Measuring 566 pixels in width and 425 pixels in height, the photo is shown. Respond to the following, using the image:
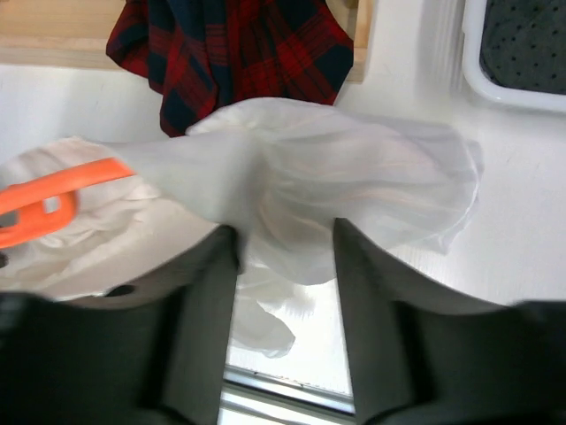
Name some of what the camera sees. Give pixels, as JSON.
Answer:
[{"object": "white skirt", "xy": [354, 168]}]

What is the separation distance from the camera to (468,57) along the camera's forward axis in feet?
0.979

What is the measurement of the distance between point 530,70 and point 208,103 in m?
0.346

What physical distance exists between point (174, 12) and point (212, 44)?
0.039 m

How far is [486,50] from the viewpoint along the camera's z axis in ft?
1.207

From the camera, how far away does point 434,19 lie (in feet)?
1.339

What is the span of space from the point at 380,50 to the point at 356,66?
6.7 centimetres

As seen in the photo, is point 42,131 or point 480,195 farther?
point 42,131

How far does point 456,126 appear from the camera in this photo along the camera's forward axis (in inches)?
15.38

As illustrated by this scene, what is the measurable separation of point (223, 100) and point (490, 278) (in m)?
0.338

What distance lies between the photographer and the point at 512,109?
0.382m

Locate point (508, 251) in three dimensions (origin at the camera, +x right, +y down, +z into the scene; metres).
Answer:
(0.238, 0.040, 0.368)

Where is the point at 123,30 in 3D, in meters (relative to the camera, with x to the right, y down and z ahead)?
(-0.192, -0.215, 0.401)

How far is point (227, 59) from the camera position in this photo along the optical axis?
0.312m

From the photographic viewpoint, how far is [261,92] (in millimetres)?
394

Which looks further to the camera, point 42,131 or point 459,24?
point 42,131

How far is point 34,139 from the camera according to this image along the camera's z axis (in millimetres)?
483
